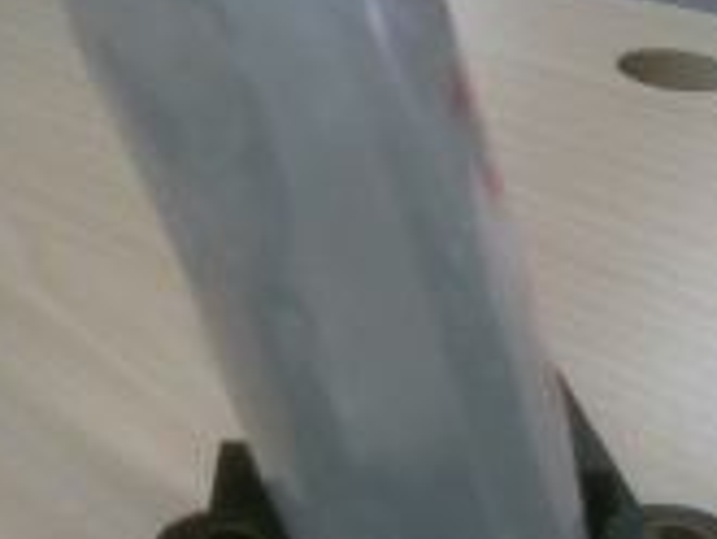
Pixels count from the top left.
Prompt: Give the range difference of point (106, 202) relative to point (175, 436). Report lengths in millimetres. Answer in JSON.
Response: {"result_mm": 91}

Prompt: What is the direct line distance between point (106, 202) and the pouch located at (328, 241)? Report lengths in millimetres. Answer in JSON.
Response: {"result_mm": 250}

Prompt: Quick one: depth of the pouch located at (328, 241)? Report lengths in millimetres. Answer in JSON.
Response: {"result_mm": 65}

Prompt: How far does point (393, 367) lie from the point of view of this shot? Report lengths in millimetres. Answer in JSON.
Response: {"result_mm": 66}

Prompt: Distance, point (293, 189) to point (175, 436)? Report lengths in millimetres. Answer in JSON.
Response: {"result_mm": 156}

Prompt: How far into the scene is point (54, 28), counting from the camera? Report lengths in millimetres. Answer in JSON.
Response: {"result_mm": 438}

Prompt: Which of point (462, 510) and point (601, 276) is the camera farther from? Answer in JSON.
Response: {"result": "point (601, 276)"}

